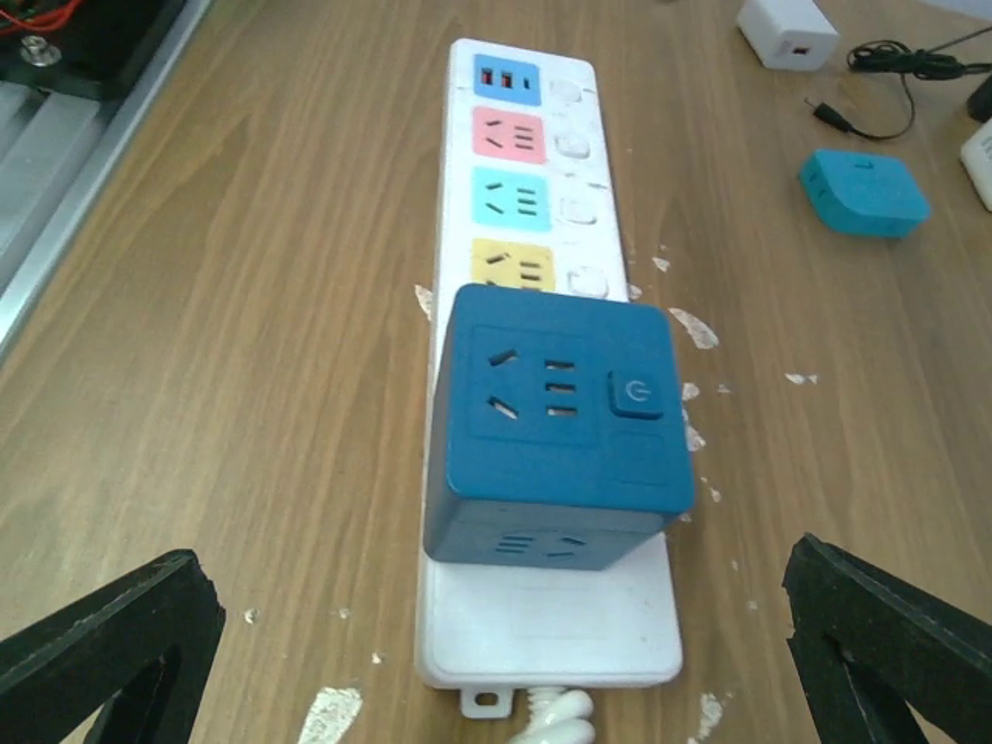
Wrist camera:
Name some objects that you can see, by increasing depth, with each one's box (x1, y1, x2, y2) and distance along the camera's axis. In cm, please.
- blue cube power socket: [425, 285, 694, 570]; 14.2 cm
- white power strip: [417, 39, 682, 718]; 26.3 cm
- blue cube power socket: [474, 54, 541, 107]; 30.1 cm
- blue cube power socket: [800, 149, 930, 239]; 34.1 cm
- white power adapter: [736, 0, 839, 71]; 40.3 cm
- black cable: [814, 25, 992, 141]; 43.4 cm

